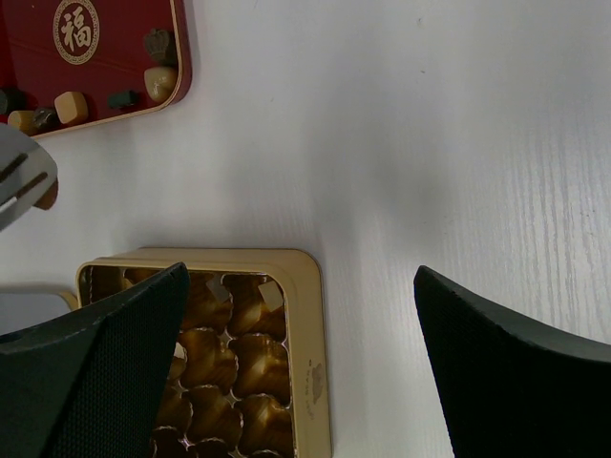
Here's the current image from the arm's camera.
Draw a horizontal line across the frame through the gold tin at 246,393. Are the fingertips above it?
Yes.

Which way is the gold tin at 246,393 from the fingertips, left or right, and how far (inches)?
Left by 1.5 inches.

